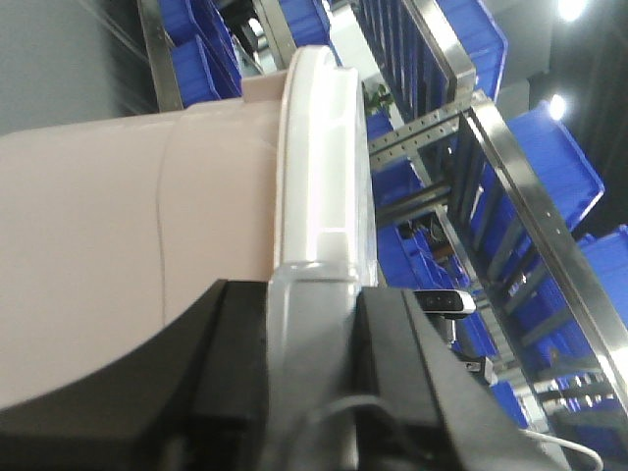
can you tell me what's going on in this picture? it's a tilted close-up from a gripper camera, with black gripper parts at the bottom, a big pale smooth surface on the left, and racks in the background.
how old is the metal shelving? can't tell from a photo
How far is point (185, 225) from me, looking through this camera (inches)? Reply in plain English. Roughly 6.5 inches.
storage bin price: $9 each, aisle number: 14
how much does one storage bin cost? one storage bin costs $9.
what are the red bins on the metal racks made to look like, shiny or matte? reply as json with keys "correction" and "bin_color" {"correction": "the bins on the racks aren't red, they're blue", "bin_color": "blue"}
